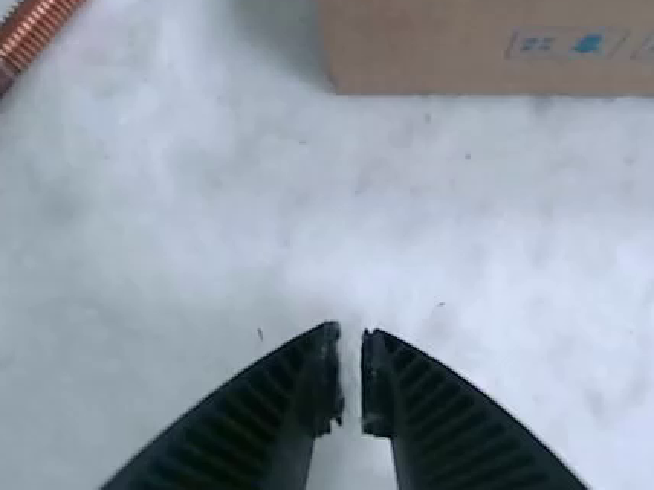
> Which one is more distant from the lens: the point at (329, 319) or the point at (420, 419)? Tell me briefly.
My answer is the point at (329, 319).
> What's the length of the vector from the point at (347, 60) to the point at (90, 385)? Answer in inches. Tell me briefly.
I'd say 3.7 in.
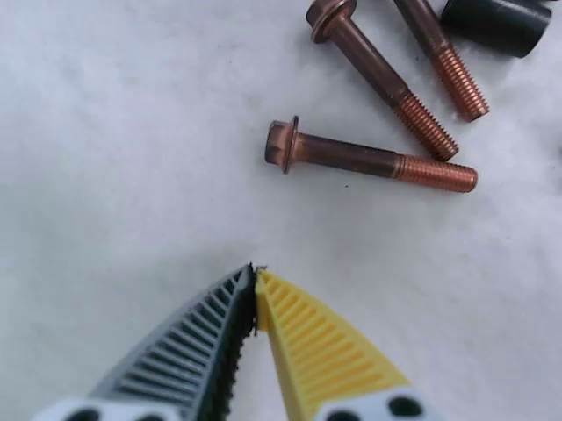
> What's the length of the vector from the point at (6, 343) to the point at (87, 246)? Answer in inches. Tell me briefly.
I'd say 1.7 in.
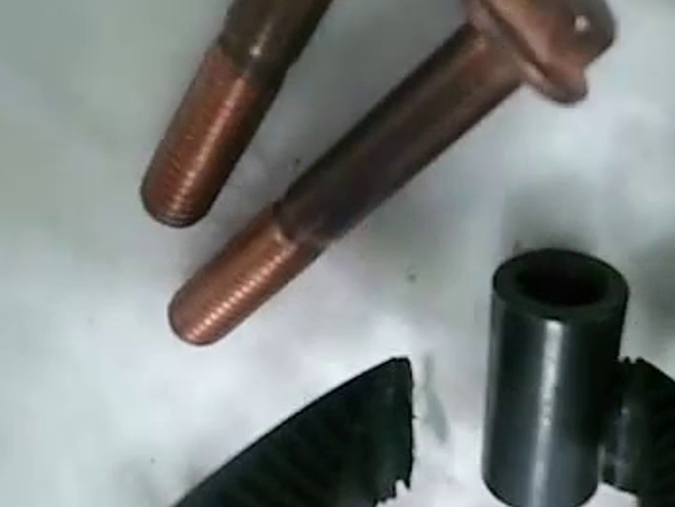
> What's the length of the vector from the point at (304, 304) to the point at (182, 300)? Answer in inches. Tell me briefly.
I'd say 0.7 in.
